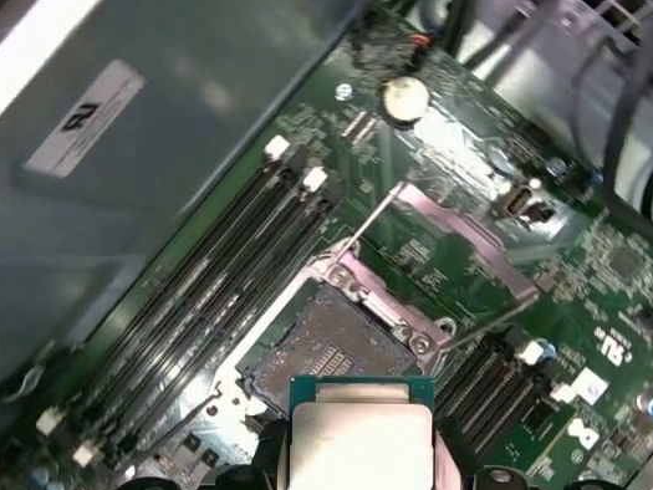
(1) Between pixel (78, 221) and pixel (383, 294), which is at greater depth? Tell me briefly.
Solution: Pixel (383, 294) is more distant.
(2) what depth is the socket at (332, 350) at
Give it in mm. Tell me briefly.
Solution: Close to 217 millimeters.
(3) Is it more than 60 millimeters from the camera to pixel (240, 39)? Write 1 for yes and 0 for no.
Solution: 1
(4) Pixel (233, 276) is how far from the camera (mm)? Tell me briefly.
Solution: Around 215 millimeters.
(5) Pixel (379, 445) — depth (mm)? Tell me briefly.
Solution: Somewhere near 149 millimeters.
